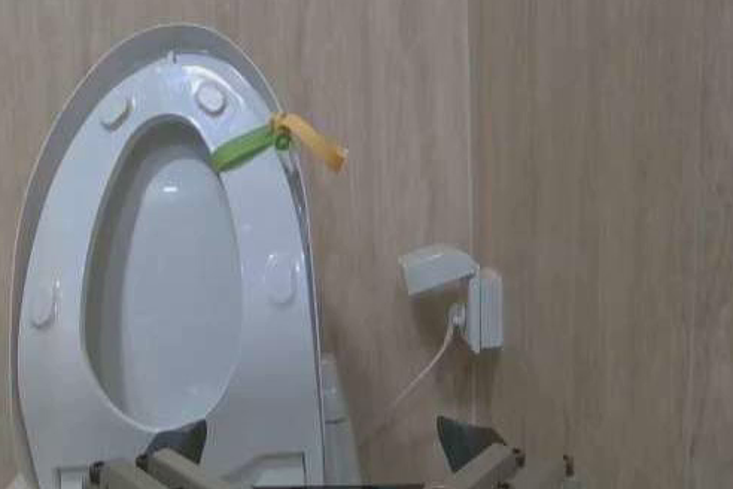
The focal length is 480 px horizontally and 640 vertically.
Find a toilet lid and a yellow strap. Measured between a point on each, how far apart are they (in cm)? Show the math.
Toilet lid: at (163, 304), depth ≈ 64.9 cm
Yellow strap: at (289, 122), depth ≈ 58.3 cm
Gap in the image plane ≈ 23.9 cm
Depth gap = 64.9 − 58.3 = 6.6 cm
Distance = √(gap in the image plane² + depth gap²) = √(23.9² + 6.6²) = 24.8 cm
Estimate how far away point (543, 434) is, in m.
0.658
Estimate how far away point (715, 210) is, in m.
0.353
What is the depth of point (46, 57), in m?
0.897
